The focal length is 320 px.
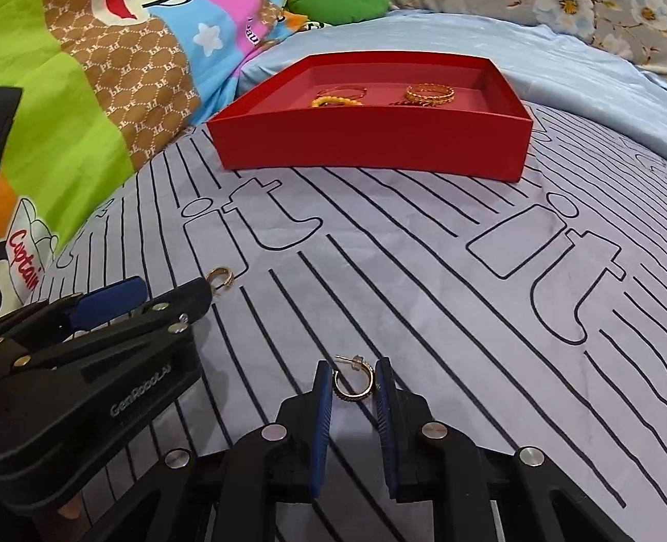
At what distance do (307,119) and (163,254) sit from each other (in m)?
0.136

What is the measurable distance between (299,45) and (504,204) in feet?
1.800

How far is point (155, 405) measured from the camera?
0.076 metres

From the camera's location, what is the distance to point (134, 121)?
302mm

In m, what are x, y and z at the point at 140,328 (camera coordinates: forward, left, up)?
(0.095, 0.067, -0.019)

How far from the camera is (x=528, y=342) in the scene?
0.120 metres

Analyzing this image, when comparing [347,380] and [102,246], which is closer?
[347,380]

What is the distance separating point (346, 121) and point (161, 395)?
0.191m

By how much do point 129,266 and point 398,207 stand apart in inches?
7.56

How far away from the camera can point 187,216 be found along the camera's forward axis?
223mm

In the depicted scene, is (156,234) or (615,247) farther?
(156,234)

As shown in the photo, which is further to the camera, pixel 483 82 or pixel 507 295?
pixel 483 82

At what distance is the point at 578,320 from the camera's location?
0.120 metres

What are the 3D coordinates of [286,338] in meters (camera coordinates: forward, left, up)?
(0.143, 0.022, -0.031)

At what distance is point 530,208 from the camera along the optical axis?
17.5 centimetres

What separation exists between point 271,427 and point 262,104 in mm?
314

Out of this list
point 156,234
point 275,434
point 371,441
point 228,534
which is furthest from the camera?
point 156,234

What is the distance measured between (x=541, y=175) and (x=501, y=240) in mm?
92

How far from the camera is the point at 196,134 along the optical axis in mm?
351

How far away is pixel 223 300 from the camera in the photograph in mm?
164

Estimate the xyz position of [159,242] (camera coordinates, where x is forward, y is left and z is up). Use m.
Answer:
(0.210, 0.128, 0.023)

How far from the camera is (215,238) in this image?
0.655 ft

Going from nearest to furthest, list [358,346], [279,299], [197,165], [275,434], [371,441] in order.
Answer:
[275,434] < [371,441] < [358,346] < [279,299] < [197,165]
